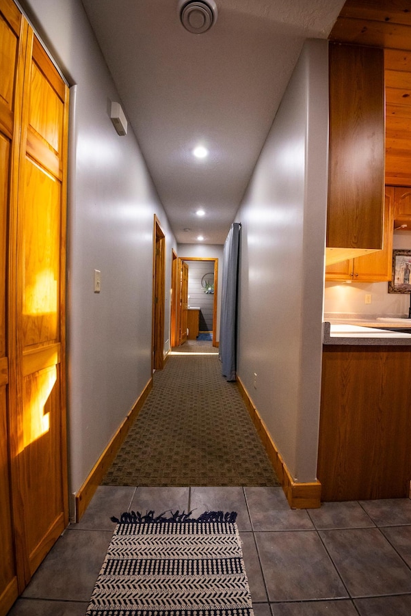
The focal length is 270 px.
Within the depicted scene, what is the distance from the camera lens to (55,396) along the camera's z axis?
3.92ft

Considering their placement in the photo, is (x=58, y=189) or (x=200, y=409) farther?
(x=200, y=409)

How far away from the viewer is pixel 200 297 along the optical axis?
29.9ft

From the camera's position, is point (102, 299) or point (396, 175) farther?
point (396, 175)

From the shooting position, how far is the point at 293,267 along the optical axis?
5.18 ft

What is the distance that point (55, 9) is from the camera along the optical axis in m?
1.07

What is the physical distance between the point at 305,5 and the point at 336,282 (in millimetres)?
2509

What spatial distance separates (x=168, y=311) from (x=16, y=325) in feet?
13.0

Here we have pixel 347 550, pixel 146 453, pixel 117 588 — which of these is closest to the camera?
pixel 117 588

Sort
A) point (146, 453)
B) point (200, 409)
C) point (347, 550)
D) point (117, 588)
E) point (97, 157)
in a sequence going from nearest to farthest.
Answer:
point (117, 588) < point (347, 550) < point (97, 157) < point (146, 453) < point (200, 409)

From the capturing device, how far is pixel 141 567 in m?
1.09

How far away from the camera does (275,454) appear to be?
174 centimetres

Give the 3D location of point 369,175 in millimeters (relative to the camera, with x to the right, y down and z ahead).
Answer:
(880, -711, 1458)

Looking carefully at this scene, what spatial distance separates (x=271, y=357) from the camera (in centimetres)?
197

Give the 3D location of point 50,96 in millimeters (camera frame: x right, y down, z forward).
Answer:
(-625, -858, 1101)

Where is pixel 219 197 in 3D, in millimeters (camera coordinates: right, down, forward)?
(195, -1487, 3680)

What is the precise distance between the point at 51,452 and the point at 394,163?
3.51m

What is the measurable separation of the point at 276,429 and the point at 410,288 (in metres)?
2.72

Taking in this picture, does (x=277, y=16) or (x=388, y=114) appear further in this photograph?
(x=388, y=114)

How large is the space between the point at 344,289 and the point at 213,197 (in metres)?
2.05

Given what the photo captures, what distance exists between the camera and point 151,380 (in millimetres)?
3243

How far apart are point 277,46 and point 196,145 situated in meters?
1.09

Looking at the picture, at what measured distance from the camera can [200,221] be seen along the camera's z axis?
189 inches
